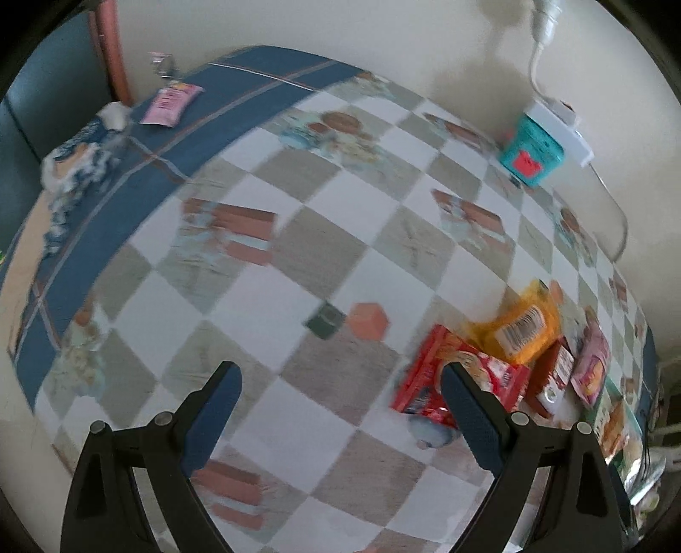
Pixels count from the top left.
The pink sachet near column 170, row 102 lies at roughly 21.6 cm from the camera.
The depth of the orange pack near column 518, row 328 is 16.7 cm.
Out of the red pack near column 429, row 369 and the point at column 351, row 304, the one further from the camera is the point at column 351, row 304.
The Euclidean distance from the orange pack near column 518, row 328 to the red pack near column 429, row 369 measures 8.1 cm.
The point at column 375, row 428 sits 16.7 cm from the camera.
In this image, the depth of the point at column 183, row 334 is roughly 16.6 cm.
